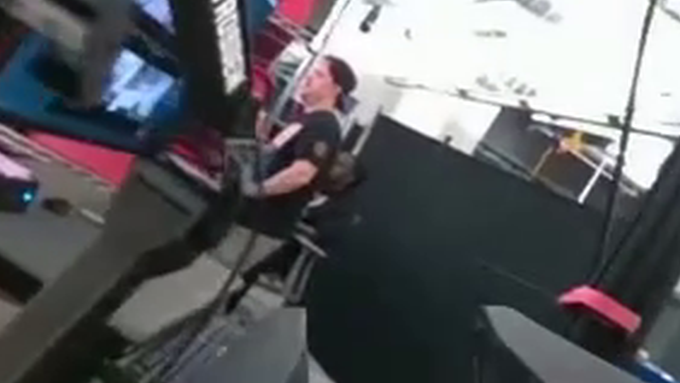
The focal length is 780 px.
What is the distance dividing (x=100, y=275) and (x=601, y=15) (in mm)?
4183

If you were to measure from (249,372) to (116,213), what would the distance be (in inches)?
20.26

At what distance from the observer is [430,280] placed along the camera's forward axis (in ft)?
12.292

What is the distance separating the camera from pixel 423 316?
12.045ft

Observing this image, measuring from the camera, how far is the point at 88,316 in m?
0.548

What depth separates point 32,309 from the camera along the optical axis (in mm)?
538

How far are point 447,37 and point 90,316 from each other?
4.378 metres

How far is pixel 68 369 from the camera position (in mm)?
924

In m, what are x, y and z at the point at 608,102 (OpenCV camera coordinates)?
(1.550, -0.513, 4.570)

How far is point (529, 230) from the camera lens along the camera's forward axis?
3.602m

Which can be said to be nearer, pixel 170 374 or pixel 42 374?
pixel 42 374

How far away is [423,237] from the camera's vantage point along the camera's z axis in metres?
3.918

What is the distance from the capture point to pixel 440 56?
474.7 cm

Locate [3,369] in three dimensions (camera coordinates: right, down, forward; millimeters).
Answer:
(-226, 120, 514)

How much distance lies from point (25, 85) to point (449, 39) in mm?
3996

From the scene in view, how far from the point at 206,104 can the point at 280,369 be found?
19.30 inches

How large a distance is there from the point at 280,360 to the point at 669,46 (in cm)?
432.4

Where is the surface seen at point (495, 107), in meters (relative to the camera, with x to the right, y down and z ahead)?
(0.955, -0.517, 4.870)

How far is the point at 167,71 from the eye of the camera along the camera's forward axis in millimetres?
1309
